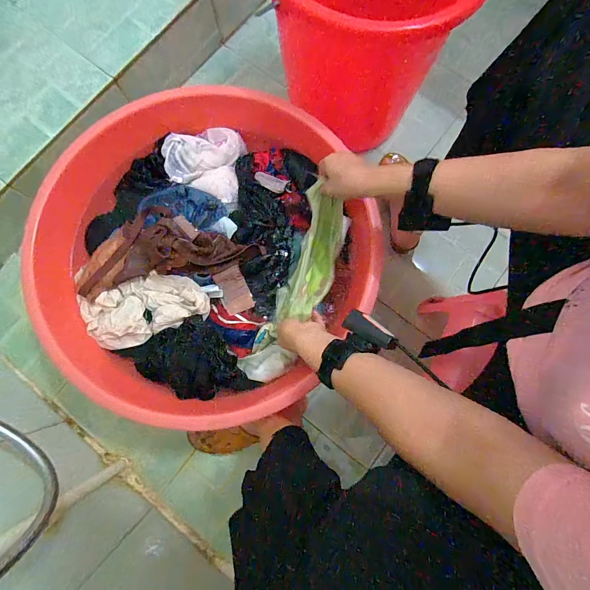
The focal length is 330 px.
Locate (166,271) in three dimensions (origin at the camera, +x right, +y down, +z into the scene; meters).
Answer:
(-0.229, -0.042, 0.579)

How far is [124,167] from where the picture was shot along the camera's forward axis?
24.60 inches

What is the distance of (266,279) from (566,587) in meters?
0.494

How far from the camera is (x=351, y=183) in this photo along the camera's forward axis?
1.478 ft

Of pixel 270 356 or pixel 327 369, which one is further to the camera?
pixel 270 356

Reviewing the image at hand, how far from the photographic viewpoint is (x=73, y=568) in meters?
0.448

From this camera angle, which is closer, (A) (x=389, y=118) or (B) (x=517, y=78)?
(B) (x=517, y=78)

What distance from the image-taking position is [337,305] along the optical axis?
1.943ft

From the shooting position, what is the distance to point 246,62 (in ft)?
2.718

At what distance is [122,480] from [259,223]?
1.840 feet

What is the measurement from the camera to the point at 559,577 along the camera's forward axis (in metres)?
0.191

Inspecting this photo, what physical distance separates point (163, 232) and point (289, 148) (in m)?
0.287

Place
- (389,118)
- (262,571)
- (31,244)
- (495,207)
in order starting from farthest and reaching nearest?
1. (389,118)
2. (31,244)
3. (495,207)
4. (262,571)

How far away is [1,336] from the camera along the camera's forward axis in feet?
2.289

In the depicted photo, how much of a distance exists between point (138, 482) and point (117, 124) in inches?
26.40

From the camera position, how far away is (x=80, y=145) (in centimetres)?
57.3

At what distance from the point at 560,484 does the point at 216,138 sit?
68.3 centimetres

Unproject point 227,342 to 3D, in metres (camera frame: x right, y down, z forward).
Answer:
(-0.118, 0.084, 0.575)

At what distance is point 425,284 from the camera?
721 millimetres

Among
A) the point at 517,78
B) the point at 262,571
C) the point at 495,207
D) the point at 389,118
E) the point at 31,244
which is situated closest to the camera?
the point at 262,571

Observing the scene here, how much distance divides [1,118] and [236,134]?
1.534ft

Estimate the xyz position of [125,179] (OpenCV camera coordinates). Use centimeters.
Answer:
(-32.7, -22.3, 62.8)
